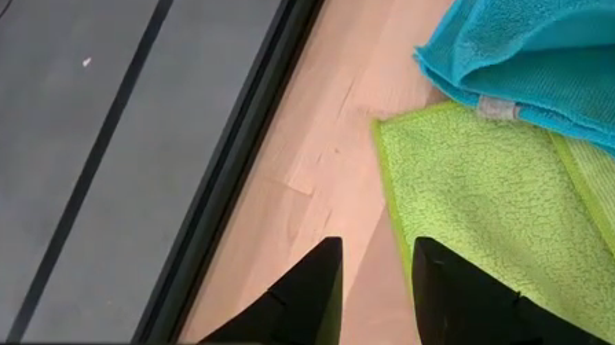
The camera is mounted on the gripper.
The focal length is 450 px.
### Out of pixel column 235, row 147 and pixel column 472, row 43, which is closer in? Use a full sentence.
Between pixel column 235, row 147 and pixel column 472, row 43, the lens is nearest to pixel column 472, row 43.

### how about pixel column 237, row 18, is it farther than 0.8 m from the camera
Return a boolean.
True

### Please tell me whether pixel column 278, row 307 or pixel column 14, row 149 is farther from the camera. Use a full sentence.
As for pixel column 278, row 307 and pixel column 14, row 149, the farther away is pixel column 14, row 149.

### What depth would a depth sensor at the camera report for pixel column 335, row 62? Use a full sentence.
The range from the camera to pixel column 335, row 62 is 0.306 m.

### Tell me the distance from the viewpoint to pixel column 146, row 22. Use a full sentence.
Pixel column 146, row 22 lies at roughly 1.743 m from the camera.

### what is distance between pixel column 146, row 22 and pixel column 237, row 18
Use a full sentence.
Pixel column 146, row 22 and pixel column 237, row 18 are 0.419 m apart.

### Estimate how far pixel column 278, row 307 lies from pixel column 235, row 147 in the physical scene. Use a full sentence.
Measured point to point, pixel column 235, row 147 and pixel column 278, row 307 are 0.244 m apart.

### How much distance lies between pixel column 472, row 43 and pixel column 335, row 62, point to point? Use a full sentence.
In the real scene, pixel column 472, row 43 and pixel column 335, row 62 are separated by 0.096 m, point to point.

